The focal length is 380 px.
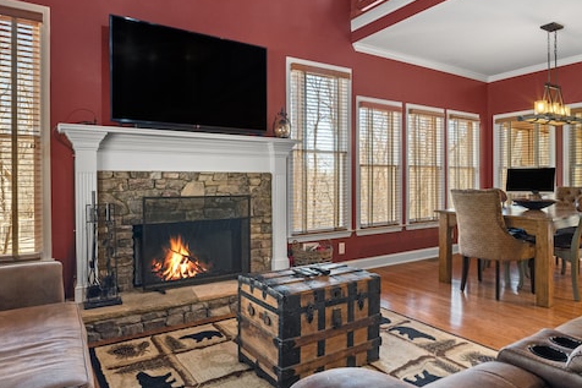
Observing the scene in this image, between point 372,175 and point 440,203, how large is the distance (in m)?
1.44

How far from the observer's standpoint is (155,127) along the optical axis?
10.7ft

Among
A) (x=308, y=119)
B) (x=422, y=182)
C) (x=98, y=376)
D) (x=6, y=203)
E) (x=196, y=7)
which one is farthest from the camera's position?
(x=422, y=182)

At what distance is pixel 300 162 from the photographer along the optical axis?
429 cm

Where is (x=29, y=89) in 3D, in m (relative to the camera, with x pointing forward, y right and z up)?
(2.83, -2.03, 0.80)

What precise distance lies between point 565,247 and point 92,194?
4247mm

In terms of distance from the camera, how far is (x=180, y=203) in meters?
3.33

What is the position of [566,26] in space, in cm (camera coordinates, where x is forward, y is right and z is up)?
(450, 298, 181)

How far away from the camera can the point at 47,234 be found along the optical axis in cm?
287

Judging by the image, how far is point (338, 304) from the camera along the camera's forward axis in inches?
82.2

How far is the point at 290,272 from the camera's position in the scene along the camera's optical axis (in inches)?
90.5

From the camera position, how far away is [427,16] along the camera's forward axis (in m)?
4.16

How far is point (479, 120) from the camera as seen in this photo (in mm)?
6316

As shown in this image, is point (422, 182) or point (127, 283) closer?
point (127, 283)

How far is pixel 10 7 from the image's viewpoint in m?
2.73

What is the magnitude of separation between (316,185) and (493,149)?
3.49 meters

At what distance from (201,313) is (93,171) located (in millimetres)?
1397

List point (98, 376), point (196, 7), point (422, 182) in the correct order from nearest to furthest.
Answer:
point (98, 376), point (196, 7), point (422, 182)

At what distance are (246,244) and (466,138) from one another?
4162 millimetres

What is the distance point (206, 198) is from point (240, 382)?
183cm

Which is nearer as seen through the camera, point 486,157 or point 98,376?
point 98,376

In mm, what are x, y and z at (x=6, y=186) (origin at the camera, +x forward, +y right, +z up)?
(2747, -2172, 55)

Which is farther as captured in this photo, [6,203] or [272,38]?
[272,38]
